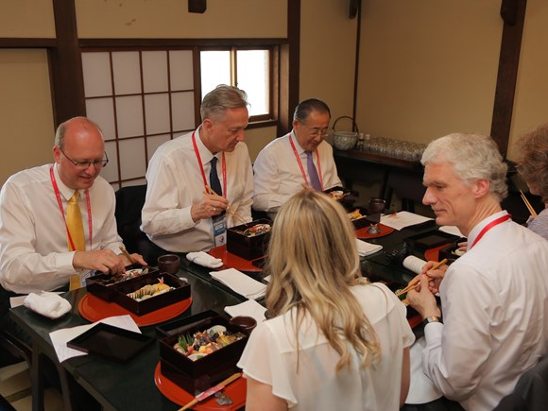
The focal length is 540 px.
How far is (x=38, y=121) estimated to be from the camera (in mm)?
3628

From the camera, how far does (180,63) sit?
4330 mm

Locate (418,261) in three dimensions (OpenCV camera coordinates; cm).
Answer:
(62, 24, 230)

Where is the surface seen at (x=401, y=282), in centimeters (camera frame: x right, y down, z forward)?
(52, 32, 221)

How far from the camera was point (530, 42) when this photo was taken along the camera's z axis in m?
4.29

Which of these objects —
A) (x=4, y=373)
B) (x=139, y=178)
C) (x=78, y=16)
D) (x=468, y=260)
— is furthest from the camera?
(x=139, y=178)

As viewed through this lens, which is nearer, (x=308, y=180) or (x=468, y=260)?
(x=468, y=260)

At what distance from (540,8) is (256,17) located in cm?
228

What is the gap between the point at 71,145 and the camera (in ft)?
7.53

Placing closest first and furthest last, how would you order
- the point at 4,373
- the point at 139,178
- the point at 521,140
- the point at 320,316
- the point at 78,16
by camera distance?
the point at 320,316
the point at 521,140
the point at 4,373
the point at 78,16
the point at 139,178

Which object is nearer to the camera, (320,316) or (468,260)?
(320,316)

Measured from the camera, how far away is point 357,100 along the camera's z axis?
18.8ft

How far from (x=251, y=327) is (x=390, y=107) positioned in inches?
164

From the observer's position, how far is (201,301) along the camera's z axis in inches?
79.6

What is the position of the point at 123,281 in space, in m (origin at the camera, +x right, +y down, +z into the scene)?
(-0.57, 0.29, 2.03)

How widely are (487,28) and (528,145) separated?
2782 mm

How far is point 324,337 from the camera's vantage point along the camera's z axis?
120 cm

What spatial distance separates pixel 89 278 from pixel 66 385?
461mm

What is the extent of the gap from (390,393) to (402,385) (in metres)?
0.12

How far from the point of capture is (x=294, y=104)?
16.8 ft

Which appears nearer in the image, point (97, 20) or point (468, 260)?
point (468, 260)

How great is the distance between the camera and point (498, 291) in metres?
1.46

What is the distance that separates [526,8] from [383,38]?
1434 mm
